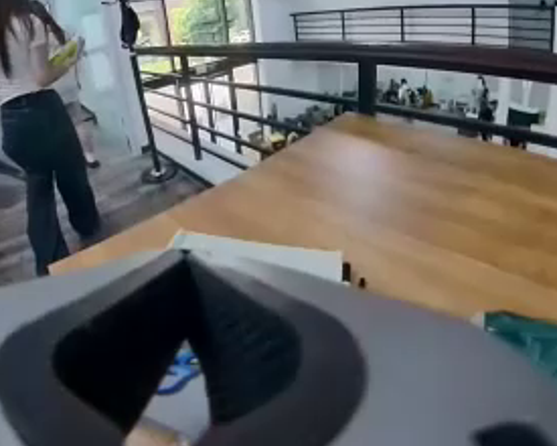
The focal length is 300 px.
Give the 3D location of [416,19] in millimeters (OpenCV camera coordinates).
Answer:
(3071, -3803, 5318)

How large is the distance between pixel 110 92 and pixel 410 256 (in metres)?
2.746

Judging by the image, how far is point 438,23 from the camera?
5.143 meters

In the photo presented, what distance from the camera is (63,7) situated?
1.721 m

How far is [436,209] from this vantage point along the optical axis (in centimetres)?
63.9

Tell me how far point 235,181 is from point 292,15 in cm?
758.0

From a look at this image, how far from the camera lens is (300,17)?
651.2cm

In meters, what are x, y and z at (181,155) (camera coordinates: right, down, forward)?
(-0.788, -0.529, 2.403)

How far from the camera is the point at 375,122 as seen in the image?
3.269 ft

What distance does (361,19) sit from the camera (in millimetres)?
5865

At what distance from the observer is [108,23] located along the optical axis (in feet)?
5.967

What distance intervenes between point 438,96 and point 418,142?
21.587ft

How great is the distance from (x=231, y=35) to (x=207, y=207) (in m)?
6.893

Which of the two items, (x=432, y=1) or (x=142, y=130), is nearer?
(x=142, y=130)

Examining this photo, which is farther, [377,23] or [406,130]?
[377,23]

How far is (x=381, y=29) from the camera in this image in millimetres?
5791

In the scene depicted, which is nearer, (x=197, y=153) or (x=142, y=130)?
(x=197, y=153)

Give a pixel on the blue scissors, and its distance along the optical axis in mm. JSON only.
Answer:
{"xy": [177, 380], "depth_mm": 379}
